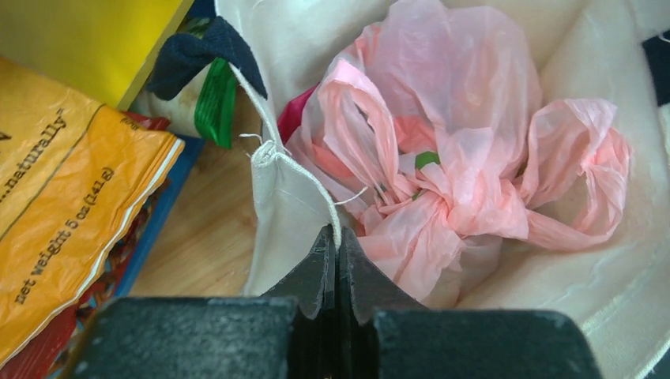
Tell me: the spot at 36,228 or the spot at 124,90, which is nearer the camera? the spot at 36,228
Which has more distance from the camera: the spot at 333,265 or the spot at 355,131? the spot at 355,131
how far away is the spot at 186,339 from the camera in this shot 3.1 centimeters
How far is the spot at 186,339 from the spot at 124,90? 30.5 centimeters
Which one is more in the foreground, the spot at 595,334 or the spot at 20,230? the spot at 595,334
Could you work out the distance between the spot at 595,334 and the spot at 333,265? 13.5 centimeters
